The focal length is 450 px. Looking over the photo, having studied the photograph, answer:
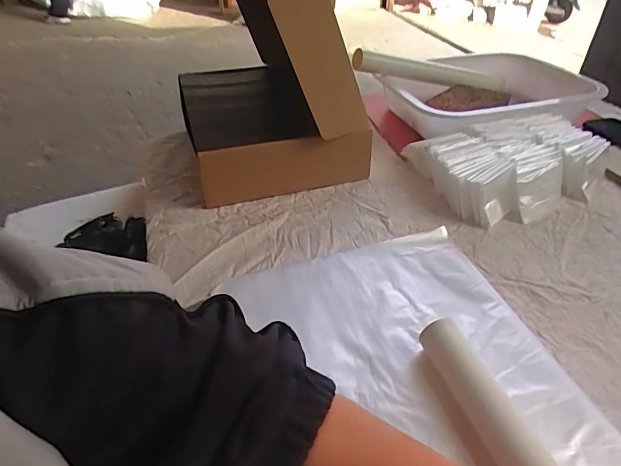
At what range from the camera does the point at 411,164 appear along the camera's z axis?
742mm

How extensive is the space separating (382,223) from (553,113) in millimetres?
391

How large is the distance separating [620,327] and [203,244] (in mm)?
496

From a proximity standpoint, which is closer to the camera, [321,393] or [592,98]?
[321,393]

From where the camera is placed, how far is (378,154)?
75.3 cm

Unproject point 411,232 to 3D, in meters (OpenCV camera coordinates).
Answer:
(0.135, 0.000, 0.591)

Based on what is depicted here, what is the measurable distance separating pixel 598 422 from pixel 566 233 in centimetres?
28.8

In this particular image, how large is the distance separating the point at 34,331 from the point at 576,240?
609 mm

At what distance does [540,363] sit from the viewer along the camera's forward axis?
42.4cm

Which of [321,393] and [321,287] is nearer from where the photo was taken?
[321,393]

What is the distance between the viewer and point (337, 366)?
427 millimetres

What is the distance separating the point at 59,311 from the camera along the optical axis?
8.02 inches

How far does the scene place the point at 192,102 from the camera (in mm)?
794

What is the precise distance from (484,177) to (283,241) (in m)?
0.28

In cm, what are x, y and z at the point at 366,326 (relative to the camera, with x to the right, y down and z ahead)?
(5.9, 9.7, 46.6)

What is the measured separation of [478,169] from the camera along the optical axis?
60.8 cm

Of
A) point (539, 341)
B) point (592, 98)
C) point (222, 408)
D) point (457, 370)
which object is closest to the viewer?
point (222, 408)

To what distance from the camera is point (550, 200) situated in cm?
62.2

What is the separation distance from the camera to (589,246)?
1.882 ft

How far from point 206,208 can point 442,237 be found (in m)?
0.33

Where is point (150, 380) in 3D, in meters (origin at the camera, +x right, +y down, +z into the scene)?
(-0.082, 0.075, 0.231)

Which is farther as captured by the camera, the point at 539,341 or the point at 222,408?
the point at 539,341

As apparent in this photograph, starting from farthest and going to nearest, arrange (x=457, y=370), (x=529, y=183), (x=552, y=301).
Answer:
1. (x=529, y=183)
2. (x=552, y=301)
3. (x=457, y=370)
